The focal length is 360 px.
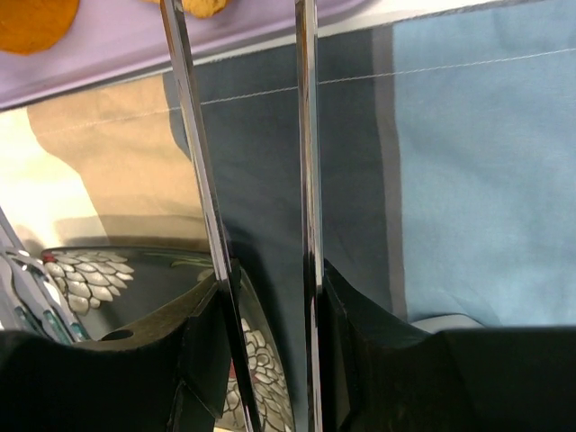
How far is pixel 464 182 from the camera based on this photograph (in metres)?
0.17

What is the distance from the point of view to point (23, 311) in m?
0.37

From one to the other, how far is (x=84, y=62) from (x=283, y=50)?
0.12 m

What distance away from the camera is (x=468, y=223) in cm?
17.6

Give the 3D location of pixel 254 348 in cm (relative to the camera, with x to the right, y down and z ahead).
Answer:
(-2.7, 10.0, 27.2)

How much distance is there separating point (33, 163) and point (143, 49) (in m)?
0.13

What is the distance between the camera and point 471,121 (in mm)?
151

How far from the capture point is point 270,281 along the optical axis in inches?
9.27

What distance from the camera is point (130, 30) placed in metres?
0.18

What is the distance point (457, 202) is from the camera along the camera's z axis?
0.564ft

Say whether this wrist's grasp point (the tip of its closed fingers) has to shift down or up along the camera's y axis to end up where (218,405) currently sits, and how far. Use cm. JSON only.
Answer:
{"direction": "down", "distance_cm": 3.0}

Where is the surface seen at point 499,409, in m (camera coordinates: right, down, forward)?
(0.017, 0.016, 0.029)

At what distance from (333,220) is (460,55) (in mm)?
98

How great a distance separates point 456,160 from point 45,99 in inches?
9.40

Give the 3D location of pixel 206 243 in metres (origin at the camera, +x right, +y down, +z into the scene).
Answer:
(-0.055, 0.016, 0.235)

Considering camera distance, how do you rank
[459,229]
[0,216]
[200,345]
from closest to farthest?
[200,345]
[459,229]
[0,216]

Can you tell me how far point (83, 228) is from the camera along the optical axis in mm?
282

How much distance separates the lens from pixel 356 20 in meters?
0.15

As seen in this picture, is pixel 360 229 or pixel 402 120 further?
pixel 360 229

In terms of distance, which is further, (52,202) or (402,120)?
(52,202)

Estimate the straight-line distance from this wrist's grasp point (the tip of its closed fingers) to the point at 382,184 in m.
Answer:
0.07

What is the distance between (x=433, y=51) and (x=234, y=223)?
0.14m

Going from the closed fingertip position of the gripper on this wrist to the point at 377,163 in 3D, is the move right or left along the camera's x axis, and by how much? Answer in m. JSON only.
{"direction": "right", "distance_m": 0.048}

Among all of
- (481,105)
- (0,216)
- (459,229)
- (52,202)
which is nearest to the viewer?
(481,105)

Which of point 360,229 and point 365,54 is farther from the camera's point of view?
point 360,229

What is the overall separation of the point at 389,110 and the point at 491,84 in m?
0.04

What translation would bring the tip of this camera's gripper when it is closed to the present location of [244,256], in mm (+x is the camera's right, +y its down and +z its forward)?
(-24, 5, 82)
